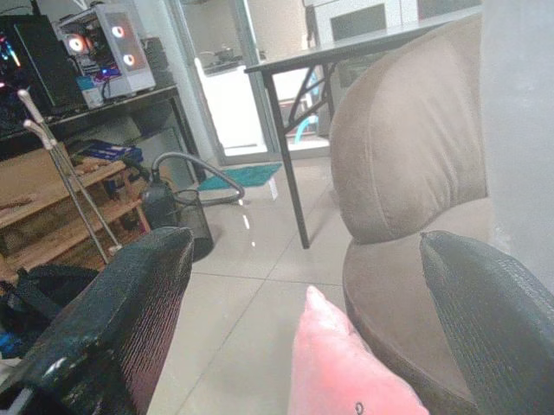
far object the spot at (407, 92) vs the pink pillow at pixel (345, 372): The spot at (407, 92).
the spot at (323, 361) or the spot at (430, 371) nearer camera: The spot at (430, 371).
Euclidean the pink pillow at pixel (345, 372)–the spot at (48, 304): 0.924 m.
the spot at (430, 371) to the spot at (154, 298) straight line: 0.455 m.
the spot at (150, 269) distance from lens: 0.072 m.
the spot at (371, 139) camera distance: 0.604 m.
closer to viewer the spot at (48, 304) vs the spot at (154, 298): The spot at (154, 298).
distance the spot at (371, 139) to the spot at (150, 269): 0.578 m.
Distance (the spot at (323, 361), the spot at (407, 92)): 0.496 m.
